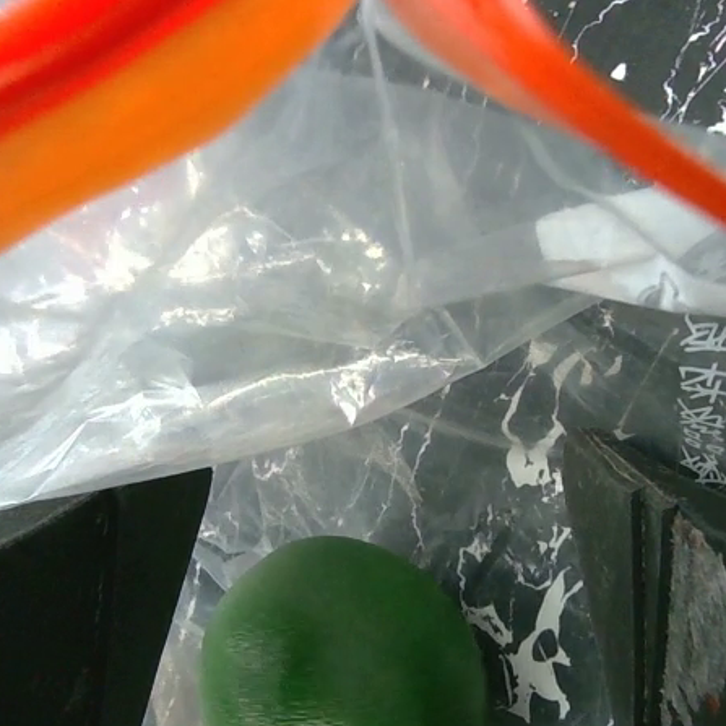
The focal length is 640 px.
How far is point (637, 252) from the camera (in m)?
0.15
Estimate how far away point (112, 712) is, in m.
0.10
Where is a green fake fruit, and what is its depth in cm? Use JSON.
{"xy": [338, 653], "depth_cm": 14.0}
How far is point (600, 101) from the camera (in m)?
0.16
